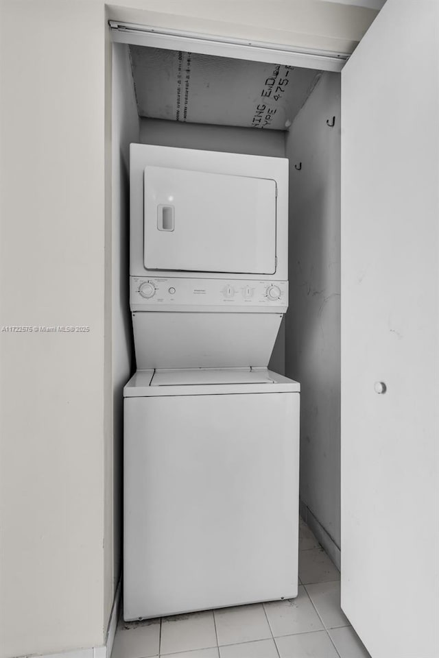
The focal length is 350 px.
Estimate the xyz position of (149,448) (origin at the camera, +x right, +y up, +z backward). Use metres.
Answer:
(-0.29, -0.50, -1.47)

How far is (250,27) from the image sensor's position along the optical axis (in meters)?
1.34

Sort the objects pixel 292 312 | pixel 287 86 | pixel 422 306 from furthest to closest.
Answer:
pixel 292 312 → pixel 287 86 → pixel 422 306

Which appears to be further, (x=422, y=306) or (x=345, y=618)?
(x=345, y=618)

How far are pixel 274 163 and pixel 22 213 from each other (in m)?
1.17

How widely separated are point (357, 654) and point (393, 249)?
4.98 feet

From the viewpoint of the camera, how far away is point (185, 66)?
6.22 ft

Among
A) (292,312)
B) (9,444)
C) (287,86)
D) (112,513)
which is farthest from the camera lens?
(292,312)

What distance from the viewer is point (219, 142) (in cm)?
254

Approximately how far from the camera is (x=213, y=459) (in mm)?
1516

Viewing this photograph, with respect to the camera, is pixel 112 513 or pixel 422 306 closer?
pixel 422 306

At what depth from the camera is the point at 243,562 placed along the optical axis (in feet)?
5.04

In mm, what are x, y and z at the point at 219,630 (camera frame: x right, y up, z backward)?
(1, -1252, -1474)

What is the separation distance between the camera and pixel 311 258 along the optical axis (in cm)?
220

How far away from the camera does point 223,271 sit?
169cm

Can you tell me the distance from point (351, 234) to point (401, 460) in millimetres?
834

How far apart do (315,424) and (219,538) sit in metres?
0.90

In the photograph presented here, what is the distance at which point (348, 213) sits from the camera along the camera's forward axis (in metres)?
1.42

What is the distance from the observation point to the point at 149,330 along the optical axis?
5.70ft

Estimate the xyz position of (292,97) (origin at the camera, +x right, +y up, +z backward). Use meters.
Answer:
(0.45, 1.43, -2.20)

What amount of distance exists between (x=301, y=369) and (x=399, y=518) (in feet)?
4.16

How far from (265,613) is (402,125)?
6.45 feet
